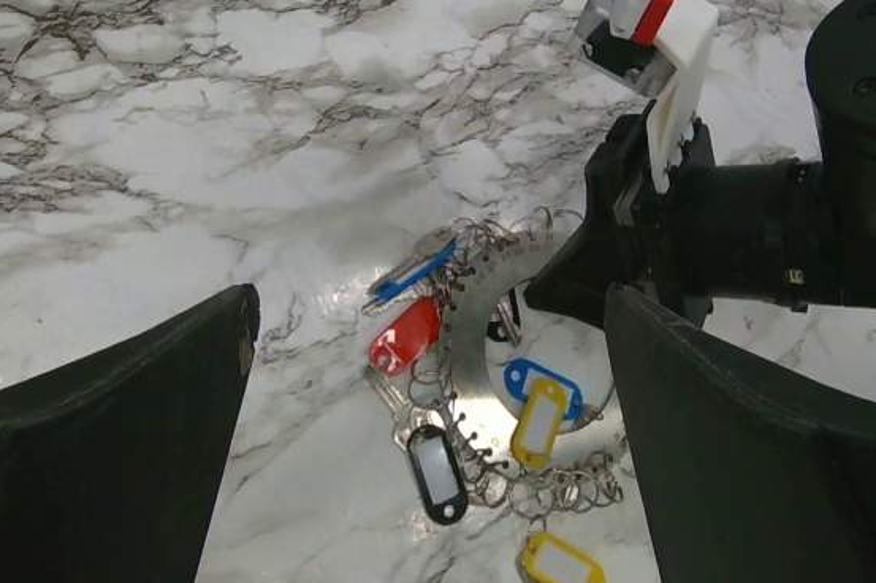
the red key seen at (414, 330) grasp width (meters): 0.021
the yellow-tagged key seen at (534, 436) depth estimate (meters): 0.329
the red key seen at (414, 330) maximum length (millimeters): 43
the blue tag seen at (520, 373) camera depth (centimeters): 33.8
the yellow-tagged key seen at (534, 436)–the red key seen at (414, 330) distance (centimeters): 8.6
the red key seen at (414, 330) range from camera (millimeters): 323
